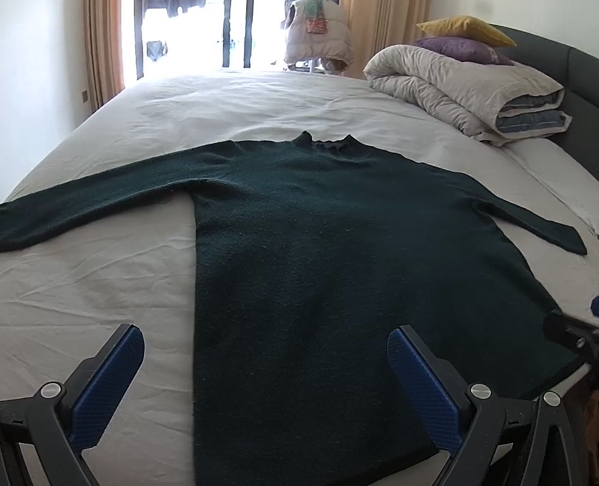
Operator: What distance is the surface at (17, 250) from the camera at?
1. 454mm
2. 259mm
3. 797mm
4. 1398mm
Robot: 2.
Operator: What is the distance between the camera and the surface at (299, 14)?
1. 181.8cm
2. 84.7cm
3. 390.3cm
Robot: 1.
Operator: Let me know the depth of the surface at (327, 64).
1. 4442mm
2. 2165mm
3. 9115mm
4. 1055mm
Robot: 2.
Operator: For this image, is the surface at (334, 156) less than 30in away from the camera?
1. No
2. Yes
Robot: 2.
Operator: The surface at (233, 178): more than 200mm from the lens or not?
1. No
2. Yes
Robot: 2.
